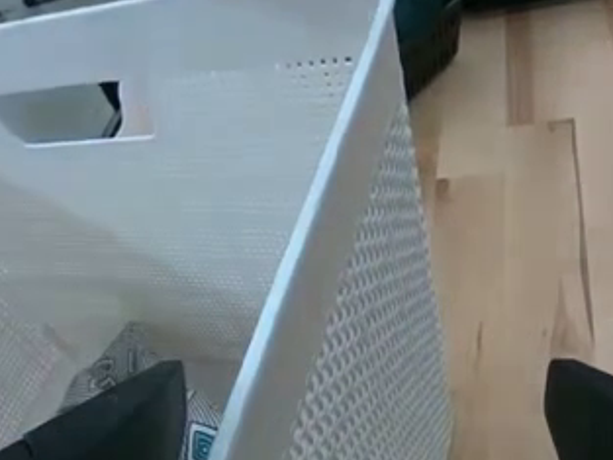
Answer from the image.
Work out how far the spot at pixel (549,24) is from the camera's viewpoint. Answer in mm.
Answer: 488
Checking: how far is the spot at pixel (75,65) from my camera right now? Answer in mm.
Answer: 226
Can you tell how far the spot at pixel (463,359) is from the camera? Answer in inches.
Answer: 12.8
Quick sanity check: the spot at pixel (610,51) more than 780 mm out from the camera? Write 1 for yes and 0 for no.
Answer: 0
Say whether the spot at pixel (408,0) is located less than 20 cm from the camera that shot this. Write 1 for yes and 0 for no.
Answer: 0
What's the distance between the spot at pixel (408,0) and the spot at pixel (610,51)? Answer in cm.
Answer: 14.5
